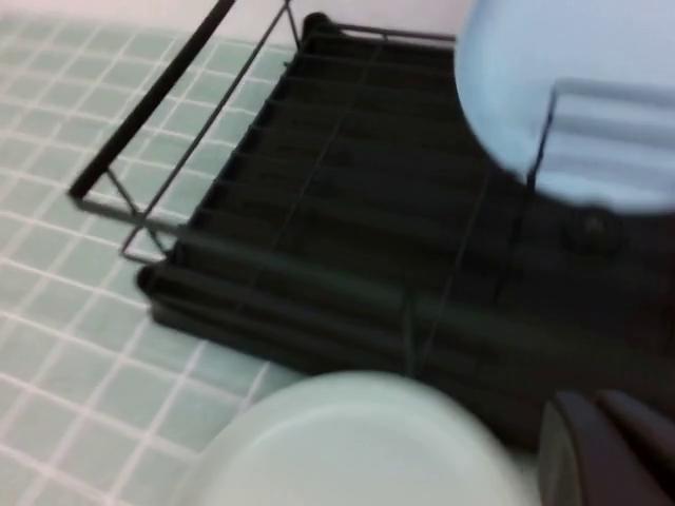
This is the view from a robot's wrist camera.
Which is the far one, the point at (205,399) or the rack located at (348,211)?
rack located at (348,211)
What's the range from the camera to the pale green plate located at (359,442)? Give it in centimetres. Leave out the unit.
36.3
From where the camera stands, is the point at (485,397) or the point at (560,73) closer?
point at (485,397)
